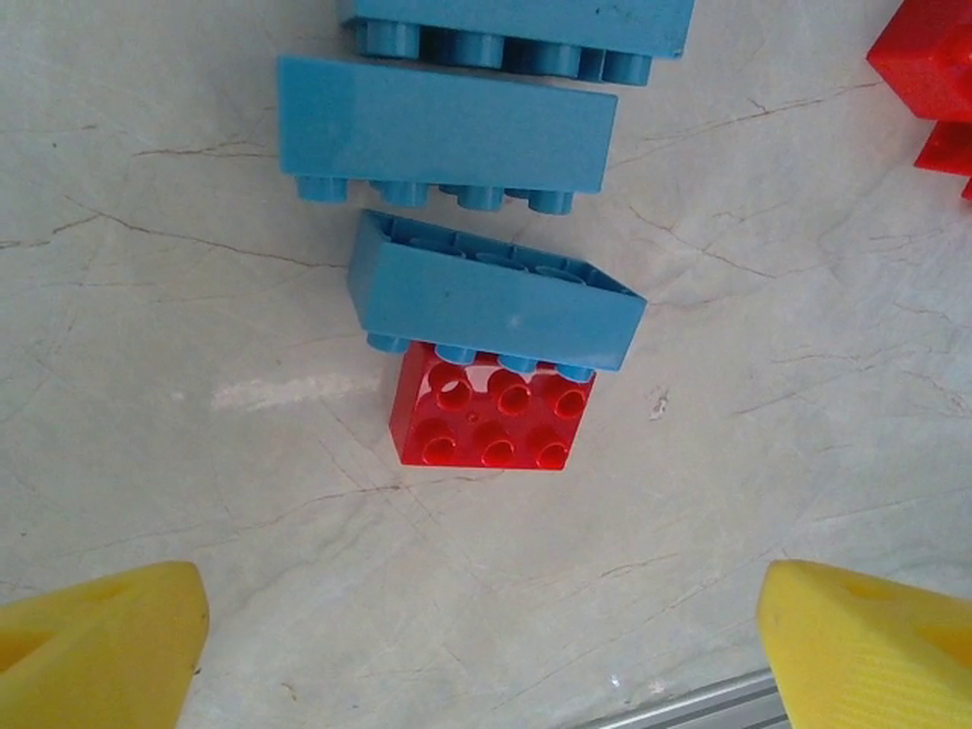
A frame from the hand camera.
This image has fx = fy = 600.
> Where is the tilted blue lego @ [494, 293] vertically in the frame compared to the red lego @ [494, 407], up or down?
up
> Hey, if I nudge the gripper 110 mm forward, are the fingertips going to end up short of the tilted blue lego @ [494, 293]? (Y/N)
N
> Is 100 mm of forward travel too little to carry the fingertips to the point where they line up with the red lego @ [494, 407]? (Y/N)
N
